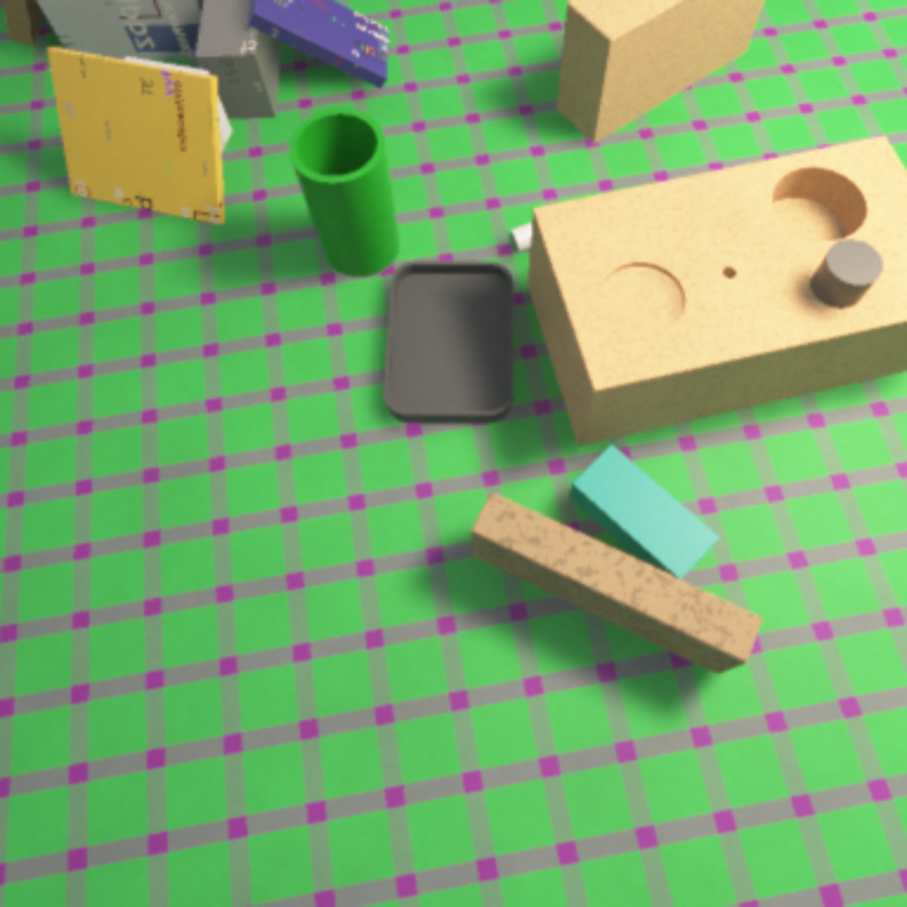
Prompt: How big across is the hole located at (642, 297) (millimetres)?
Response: roughly 42 mm

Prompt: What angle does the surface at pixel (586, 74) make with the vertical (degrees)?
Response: roughly 0°

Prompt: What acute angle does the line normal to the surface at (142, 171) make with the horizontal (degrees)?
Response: roughly 35°

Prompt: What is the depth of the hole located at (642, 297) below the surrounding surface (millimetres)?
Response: roughly 4 mm

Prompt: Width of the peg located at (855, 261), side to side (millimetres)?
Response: roughly 26 mm

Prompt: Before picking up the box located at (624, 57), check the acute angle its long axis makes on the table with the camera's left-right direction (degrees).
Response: roughly 36°

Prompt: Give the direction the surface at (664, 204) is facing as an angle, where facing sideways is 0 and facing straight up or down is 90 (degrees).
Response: roughly 90°

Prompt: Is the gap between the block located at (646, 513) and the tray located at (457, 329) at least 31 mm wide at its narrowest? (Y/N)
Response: Y

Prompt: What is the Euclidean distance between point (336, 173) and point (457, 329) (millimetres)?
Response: roughly 113 mm

